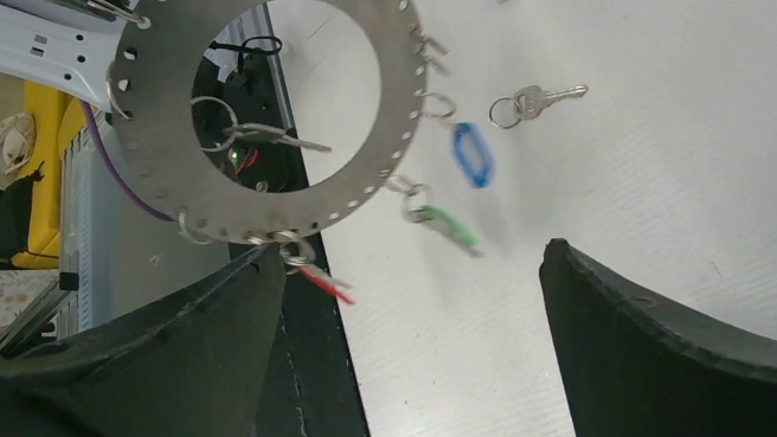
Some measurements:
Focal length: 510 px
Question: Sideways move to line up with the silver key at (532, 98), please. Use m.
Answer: 0.08 metres to the right

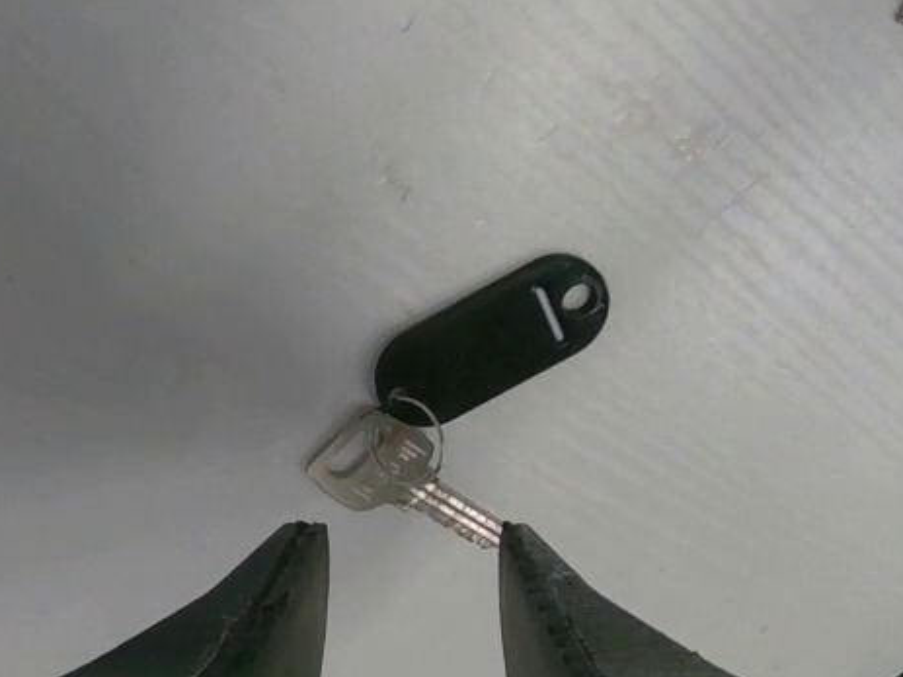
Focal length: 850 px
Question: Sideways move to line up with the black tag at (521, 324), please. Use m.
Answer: 0.02 metres to the right

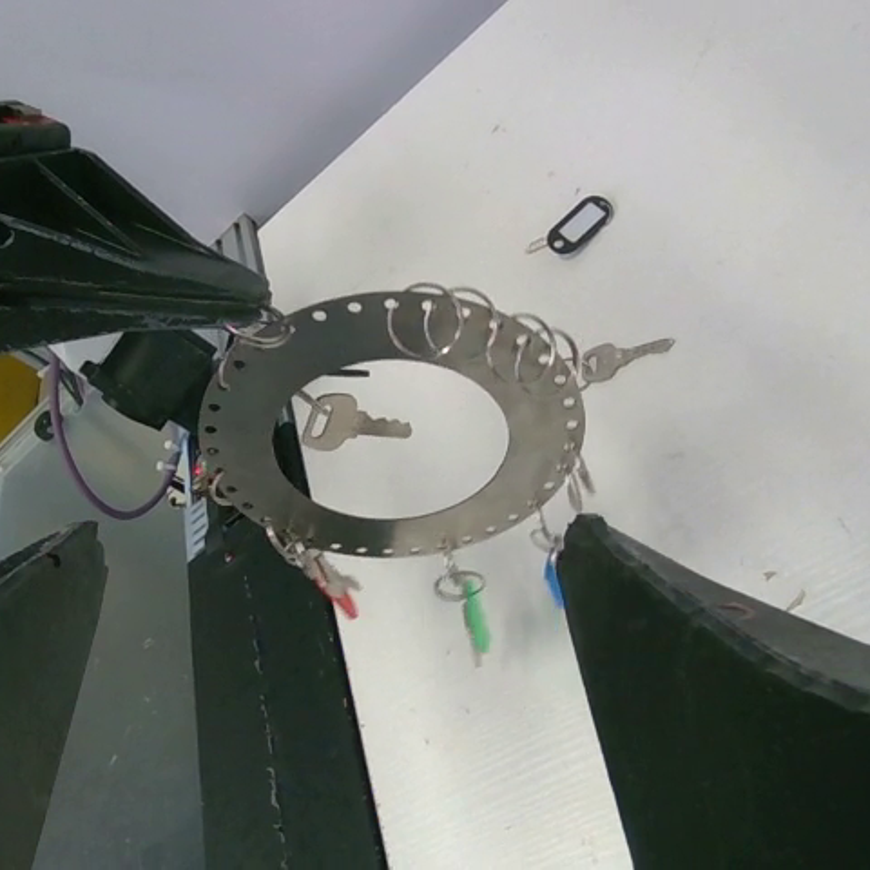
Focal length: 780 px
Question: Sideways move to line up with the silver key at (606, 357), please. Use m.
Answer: 0.16 metres to the right

